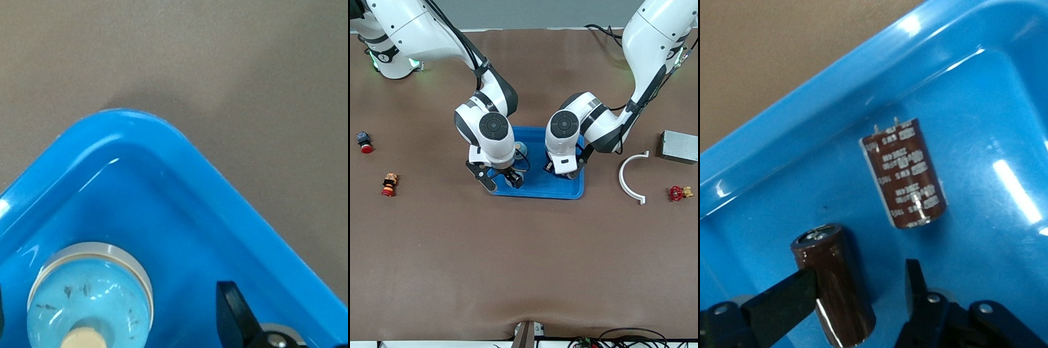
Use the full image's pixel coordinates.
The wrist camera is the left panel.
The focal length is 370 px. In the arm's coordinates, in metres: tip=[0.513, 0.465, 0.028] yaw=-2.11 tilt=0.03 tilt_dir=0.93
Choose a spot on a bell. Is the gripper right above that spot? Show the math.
Bell: at (89, 309)
Spot straight below the gripper: (108, 289)
Gap right in the picture ≈ -0.007 m
Gap up in the picture ≈ -0.005 m
Picture right, in the arm's axes = (cos(yaw), sin(yaw)) = (cos(-2.11), sin(-2.11)) = (-0.513, -0.858)
Picture up, in the arm's axes = (-sin(yaw), cos(yaw)) = (0.858, -0.513)
Move = gap right × picture right + gap up × picture up = -0.007 × (-0.513, -0.858) + (-0.005) × (0.858, -0.513) = (-0.001, 0.009) m
Target = tip + move = (0.513, 0.465) + (-0.001, 0.009) = (0.512, 0.474) m
Length of the move = √((-0.001)² + 0.009²) = 0.009 m
Lined up (within 0.02 m)? 0.009 < 0.02, so yes
